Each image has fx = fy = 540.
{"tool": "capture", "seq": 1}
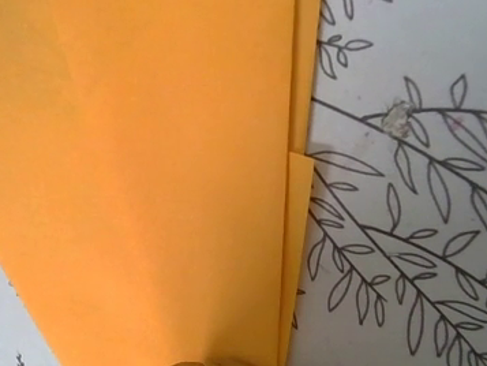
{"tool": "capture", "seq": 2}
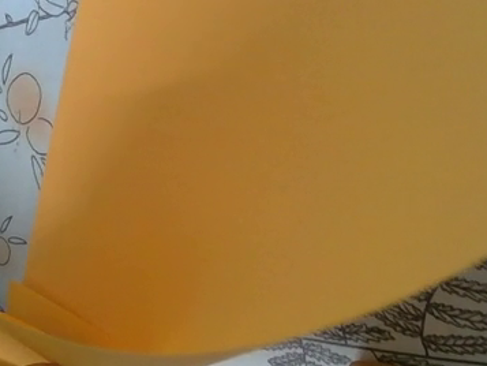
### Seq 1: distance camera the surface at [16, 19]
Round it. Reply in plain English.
The photo places the surface at [16, 19] at a depth of 4 in.

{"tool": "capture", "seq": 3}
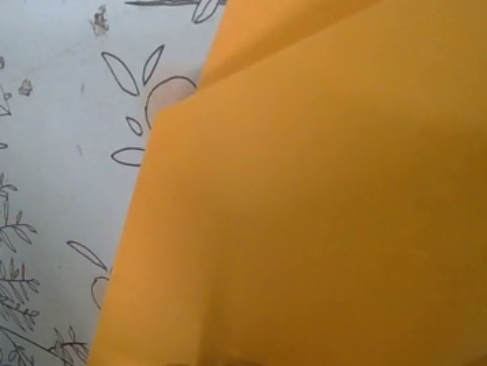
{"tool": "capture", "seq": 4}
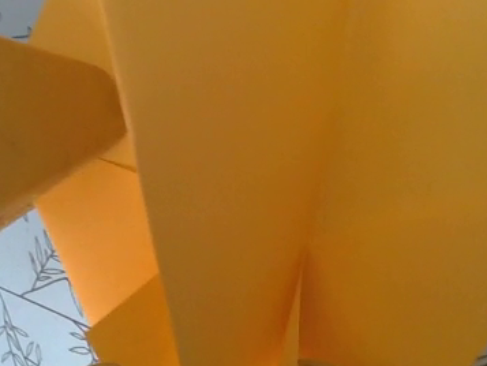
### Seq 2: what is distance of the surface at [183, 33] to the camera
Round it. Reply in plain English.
The camera's distance to the surface at [183, 33] comes out to 4 in.

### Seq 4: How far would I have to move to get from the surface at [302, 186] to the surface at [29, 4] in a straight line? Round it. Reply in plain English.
Straight-line distance, the surface at [302, 186] to the surface at [29, 4]: 4 in.

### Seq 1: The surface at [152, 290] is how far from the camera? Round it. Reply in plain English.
The surface at [152, 290] sits 4 in from the camera.

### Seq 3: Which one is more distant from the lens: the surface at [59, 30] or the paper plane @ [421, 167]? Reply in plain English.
Checking the surface at [59, 30] against the paper plane @ [421, 167], the farther from the camera turns out to be the surface at [59, 30].

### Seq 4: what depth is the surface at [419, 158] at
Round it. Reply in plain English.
Along the camera's viewing axis, the surface at [419, 158] is 4 in out.

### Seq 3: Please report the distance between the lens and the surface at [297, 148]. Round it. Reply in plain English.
The camera is separated from the surface at [297, 148] by 3 in.

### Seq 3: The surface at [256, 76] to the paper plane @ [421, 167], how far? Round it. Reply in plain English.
Taking depth into account, the surface at [256, 76] and the paper plane @ [421, 167] are 1 in apart.

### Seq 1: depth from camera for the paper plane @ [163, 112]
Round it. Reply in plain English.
The paper plane @ [163, 112] sits 3 in from the camera.

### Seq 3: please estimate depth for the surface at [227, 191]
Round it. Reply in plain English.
The photo places the surface at [227, 191] at a depth of 3 in.

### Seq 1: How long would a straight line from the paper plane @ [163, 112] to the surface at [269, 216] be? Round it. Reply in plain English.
Straight-line distance, the paper plane @ [163, 112] to the surface at [269, 216]: 1 in.

